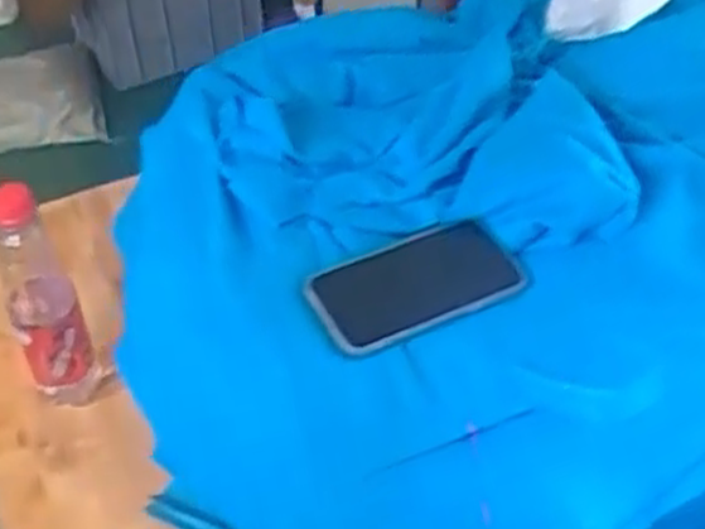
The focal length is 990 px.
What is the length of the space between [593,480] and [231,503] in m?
0.251

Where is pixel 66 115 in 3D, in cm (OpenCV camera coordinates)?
(-69.0, -35.9, 237.1)

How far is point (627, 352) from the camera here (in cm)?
62.0

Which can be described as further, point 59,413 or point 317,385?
point 59,413

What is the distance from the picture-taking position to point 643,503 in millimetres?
610

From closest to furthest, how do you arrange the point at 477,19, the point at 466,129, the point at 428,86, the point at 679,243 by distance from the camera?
the point at 679,243, the point at 466,129, the point at 428,86, the point at 477,19

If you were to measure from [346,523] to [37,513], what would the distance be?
284 mm

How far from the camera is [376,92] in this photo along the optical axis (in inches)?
33.48

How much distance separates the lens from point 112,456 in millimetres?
801

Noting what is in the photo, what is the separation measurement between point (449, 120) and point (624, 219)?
6.35 inches

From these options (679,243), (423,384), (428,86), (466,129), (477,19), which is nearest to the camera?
(423,384)

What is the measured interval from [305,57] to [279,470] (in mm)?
386

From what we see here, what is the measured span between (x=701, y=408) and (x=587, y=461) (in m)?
0.084

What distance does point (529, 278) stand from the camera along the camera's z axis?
692 millimetres

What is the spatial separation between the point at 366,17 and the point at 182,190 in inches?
11.51

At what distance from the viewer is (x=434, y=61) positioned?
0.882 m

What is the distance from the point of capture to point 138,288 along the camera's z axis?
2.684 feet

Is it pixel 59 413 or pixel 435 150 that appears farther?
pixel 59 413

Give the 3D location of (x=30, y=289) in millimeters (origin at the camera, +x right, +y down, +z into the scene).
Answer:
(-249, 20, 761)

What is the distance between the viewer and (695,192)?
745mm

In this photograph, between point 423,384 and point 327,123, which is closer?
point 423,384

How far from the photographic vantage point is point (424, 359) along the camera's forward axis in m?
0.641

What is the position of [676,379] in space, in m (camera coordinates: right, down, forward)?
(0.200, 0.071, 0.618)
